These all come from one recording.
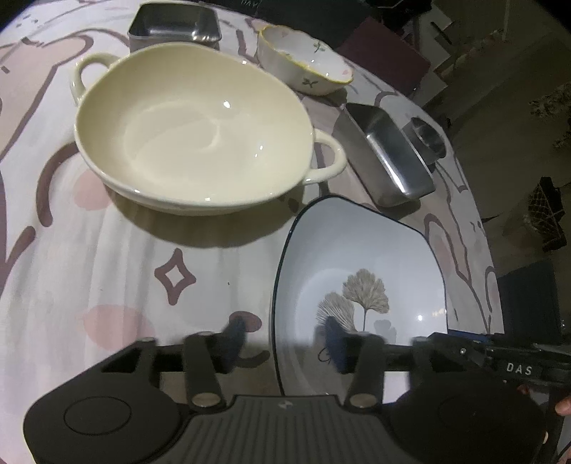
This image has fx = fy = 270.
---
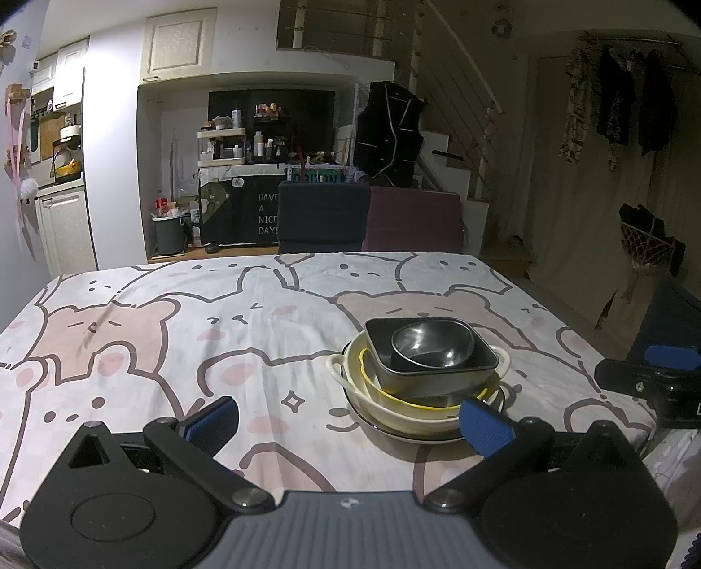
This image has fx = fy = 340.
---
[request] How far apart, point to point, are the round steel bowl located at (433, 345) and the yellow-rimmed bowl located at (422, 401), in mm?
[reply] 92 mm.
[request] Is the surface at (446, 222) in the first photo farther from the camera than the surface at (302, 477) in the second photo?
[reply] Yes.
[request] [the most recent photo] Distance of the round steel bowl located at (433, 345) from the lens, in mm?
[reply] 390 mm.
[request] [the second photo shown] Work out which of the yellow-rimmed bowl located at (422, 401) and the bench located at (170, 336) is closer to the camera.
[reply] The yellow-rimmed bowl.
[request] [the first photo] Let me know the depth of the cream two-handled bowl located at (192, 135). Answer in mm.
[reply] 205 mm.
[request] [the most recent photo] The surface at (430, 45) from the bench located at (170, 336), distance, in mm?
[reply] 2535 mm.
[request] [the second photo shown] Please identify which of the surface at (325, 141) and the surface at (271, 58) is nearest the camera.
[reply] The surface at (271, 58).
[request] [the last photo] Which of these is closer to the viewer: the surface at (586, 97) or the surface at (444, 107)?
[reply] The surface at (586, 97).
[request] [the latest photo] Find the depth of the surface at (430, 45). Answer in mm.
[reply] 1961 mm.
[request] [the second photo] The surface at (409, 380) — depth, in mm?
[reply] 305 mm.
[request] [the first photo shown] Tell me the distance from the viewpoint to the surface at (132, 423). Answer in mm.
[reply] 45 mm.
